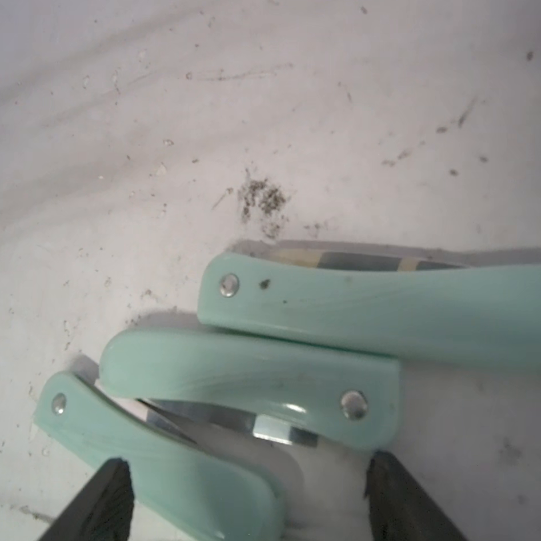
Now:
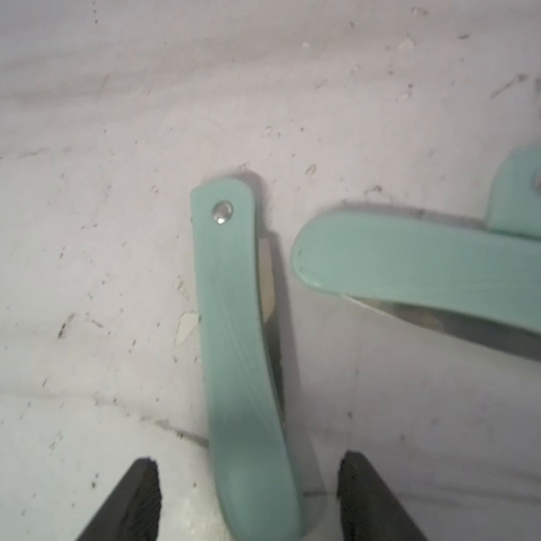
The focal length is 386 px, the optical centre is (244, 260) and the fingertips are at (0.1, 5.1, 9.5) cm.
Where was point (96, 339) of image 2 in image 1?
out of view
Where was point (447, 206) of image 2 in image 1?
[190, 301]
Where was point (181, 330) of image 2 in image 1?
[32, 428]
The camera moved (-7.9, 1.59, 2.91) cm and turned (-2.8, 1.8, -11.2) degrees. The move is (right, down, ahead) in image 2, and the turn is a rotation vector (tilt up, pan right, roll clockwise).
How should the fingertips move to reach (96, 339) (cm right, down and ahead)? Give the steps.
Same point in image 1: out of view, so can't triangulate
Depth ≈ 13.5 cm
Right of the camera ≈ -5.2 cm
Down from the camera ≈ 2.6 cm
From the fingertips = (right, down, depth) - fingertips = (-5.2, 2.6, 13.5) - (0.1, 5.1, 9.5) = (-5.3, -2.5, 4.0) cm
Is that point where the fingertips would close? no
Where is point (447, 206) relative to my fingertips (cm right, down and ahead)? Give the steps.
Same point in image 1: (190, 301)
Lens distortion: small
Corrected for the turn = (190, 301) rotated by (2.8, -1.8, 11.2) degrees = (173, 270)
Parallax in x = 173 - 447 = -274 px
Pixels from centre = 173 - 244 = -71 px
Depth = (focal length · move right - pixels from centre · move ahead) / parallax = (386 · (-7.9) - (-71) · 2.91) / (-274) = (-3049.4 - (-206.61)) / (-274) = -2842.79 / (-274) = 10.4 cm
Right of the camera ≈ 5.5 cm
Down from the camera ≈ -1.3 cm
From the fingertips = (right, down, depth) - fingertips = (5.5, -1.3, 10.4) - (0.1, 5.1, 9.5) = (5.4, -6.4, 0.9) cm
Is that point where the fingertips would close? no
